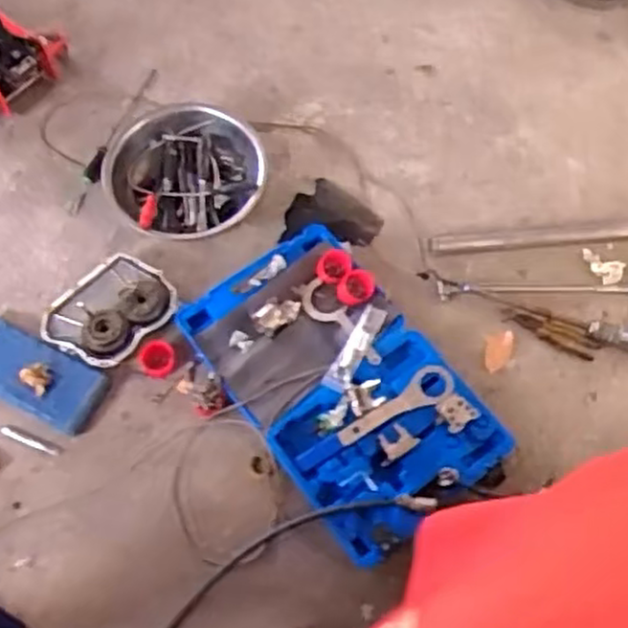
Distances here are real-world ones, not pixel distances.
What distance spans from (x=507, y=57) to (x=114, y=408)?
1.379m

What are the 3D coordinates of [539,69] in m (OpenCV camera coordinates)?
(0.622, -0.674, 2.025)

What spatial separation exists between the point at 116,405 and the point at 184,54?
977 millimetres

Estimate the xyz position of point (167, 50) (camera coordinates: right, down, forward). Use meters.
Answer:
(-0.398, -0.714, 1.991)

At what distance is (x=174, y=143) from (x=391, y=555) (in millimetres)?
1075

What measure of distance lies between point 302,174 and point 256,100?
0.864 ft

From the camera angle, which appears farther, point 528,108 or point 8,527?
point 528,108

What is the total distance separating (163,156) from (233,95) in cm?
29.2

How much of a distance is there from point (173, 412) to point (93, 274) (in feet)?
1.200

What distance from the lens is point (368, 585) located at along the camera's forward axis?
1.415 metres

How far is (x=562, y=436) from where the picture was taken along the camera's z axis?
158.5 centimetres

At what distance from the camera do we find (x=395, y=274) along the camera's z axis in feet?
5.566

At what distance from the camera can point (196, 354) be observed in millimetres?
1597

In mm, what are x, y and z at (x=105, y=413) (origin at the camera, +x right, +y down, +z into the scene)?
(-438, 208, 1571)

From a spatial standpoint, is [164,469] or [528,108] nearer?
[164,469]

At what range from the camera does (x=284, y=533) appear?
1457 mm

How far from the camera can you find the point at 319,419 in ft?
4.942

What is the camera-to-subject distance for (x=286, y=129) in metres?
1.919

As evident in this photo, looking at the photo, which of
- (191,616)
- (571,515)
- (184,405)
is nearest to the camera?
(571,515)

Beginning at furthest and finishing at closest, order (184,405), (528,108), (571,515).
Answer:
(528,108)
(184,405)
(571,515)

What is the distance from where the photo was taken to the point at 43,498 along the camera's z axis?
1510 mm

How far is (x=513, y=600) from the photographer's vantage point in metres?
0.659

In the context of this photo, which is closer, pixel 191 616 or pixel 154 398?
pixel 191 616
